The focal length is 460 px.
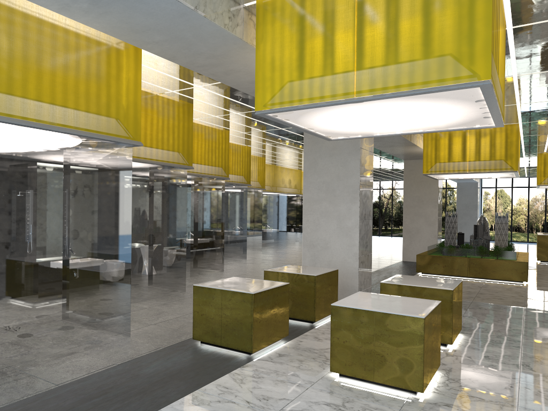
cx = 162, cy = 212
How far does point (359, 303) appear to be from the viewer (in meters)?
7.17

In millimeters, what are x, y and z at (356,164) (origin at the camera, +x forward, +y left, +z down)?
(12689, -5370, -1346)

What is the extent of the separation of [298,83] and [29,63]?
4.15 meters

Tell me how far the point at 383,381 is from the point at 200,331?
3.22m

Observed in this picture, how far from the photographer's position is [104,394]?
6.36 meters

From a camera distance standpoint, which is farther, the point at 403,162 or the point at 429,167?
the point at 403,162

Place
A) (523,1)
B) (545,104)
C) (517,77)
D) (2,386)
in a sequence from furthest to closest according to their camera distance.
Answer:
(545,104), (517,77), (523,1), (2,386)

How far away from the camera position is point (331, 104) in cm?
654

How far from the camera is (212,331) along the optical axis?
848cm

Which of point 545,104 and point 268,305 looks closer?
point 268,305

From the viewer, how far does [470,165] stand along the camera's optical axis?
57.7 feet

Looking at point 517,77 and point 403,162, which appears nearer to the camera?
point 517,77

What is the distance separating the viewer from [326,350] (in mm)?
8531

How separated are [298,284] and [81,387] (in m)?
5.91

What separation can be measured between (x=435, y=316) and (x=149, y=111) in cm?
850

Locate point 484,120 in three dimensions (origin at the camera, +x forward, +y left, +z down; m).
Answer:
(7.62, -5.36, -1.53)

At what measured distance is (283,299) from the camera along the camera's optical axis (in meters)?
8.92

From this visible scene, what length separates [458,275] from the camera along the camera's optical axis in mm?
18110

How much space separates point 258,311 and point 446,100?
14.3ft

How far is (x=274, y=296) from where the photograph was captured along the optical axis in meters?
8.63

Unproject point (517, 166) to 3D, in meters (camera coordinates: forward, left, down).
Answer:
(16.69, -12.97, -1.69)

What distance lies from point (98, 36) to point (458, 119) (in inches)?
249

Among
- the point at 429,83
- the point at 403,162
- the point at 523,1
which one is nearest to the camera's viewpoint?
the point at 429,83
